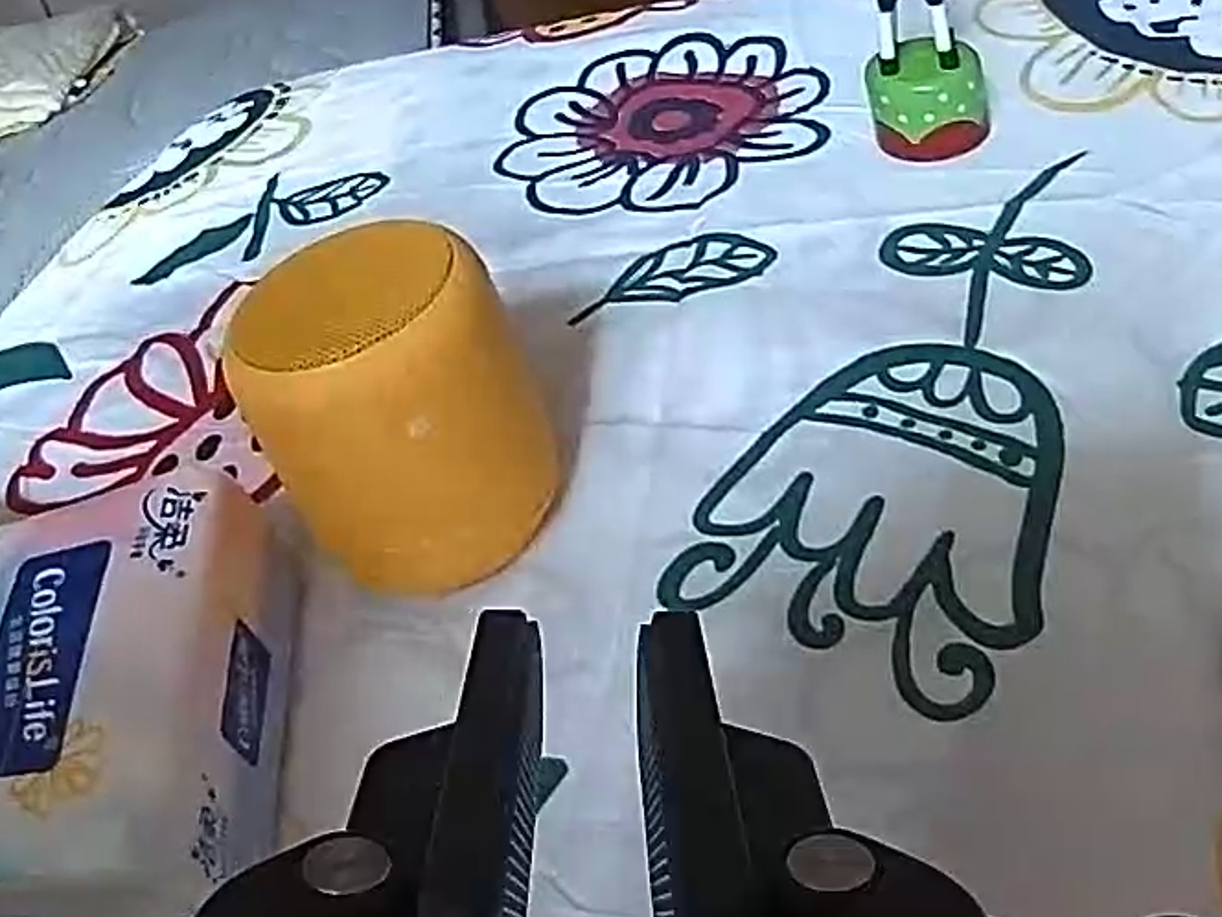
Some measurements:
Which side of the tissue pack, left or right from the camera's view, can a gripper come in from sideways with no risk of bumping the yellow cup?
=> left
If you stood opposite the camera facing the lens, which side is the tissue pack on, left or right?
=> right
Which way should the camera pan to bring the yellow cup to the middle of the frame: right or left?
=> left
